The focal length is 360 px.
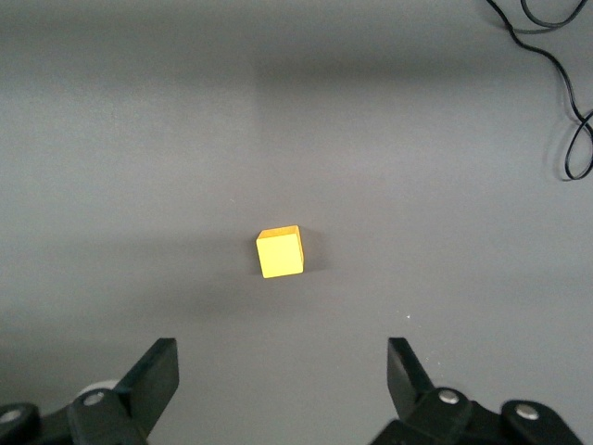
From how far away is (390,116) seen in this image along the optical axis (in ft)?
1.474

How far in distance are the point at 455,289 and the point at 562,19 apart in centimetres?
35.5

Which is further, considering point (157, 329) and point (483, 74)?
point (157, 329)

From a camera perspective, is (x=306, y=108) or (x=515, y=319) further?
(x=515, y=319)

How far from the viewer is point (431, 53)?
0.434m

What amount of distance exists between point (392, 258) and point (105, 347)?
0.433m

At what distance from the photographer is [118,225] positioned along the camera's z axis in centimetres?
48.4

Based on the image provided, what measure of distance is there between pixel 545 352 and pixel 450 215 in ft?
0.821

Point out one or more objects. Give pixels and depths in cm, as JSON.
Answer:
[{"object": "block", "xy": [279, 251], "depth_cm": 43.1}]

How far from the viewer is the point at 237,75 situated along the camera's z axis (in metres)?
0.444

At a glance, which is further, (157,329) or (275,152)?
(157,329)

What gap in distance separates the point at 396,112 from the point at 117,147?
1.184ft

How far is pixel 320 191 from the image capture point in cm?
46.9

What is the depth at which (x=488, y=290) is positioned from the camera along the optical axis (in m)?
0.492

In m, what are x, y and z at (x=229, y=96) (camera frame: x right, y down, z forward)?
(-0.087, -0.159, 0.449)

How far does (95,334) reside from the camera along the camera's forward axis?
0.517 m

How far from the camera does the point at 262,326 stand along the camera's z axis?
1.670 ft

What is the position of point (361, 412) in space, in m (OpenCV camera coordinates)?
(0.094, 0.282, 0.533)
